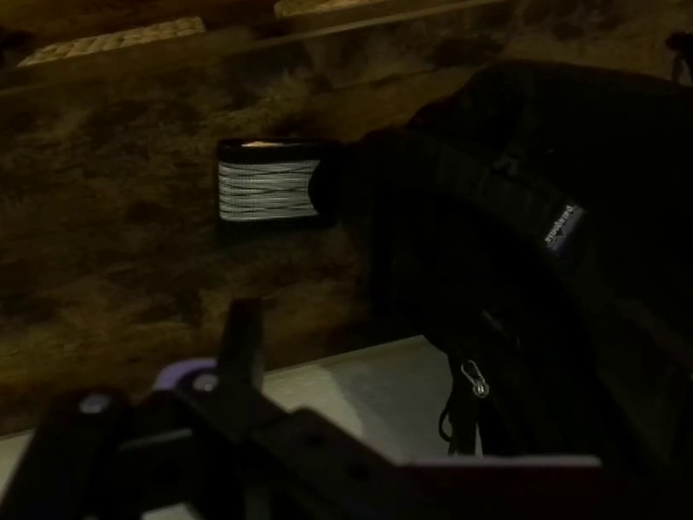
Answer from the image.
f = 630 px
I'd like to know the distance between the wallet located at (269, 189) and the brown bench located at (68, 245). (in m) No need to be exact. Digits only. 0.20
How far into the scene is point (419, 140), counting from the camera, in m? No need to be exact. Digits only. 0.55
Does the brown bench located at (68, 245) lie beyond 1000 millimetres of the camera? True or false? false
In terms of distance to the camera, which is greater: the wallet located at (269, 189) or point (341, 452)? wallet located at (269, 189)
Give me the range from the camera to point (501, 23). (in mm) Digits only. 604
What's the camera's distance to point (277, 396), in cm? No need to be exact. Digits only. 70
